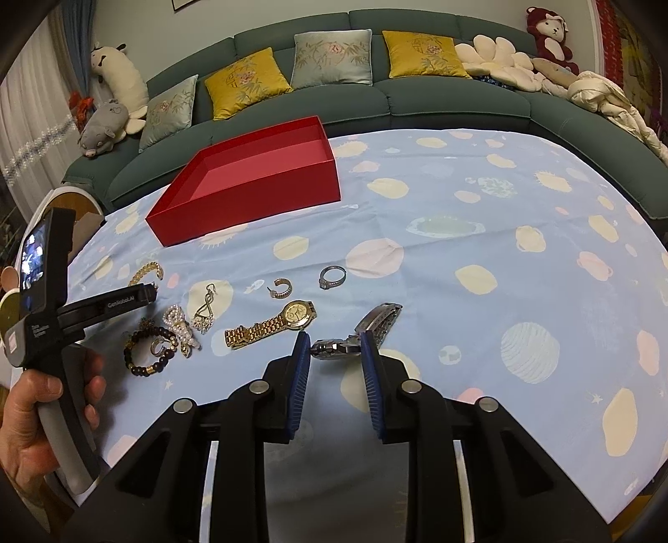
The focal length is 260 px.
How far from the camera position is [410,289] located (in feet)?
0.595

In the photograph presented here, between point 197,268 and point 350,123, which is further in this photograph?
point 350,123

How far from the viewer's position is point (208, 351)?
173mm

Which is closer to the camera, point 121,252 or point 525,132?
point 121,252

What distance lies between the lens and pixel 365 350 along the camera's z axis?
10.4cm

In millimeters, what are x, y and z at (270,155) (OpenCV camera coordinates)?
(-115, -210, 423)

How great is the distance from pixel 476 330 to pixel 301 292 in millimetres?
132

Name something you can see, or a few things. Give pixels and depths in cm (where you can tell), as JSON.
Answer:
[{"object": "silver watch", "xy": [376, 319], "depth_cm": 15.2}, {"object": "bangle", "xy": [146, 272]}]

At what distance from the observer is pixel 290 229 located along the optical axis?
255 millimetres

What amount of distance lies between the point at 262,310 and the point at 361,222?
0.401ft

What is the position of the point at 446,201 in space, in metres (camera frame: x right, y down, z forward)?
(0.118, -0.073, 0.245)

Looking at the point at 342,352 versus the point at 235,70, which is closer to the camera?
the point at 342,352

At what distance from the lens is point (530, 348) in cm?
12.8

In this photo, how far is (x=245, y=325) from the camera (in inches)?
7.27

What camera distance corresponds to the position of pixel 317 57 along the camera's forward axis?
3.130 ft

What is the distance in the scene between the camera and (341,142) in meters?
0.405

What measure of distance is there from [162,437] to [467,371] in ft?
0.506

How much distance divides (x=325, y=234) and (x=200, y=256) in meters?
0.140
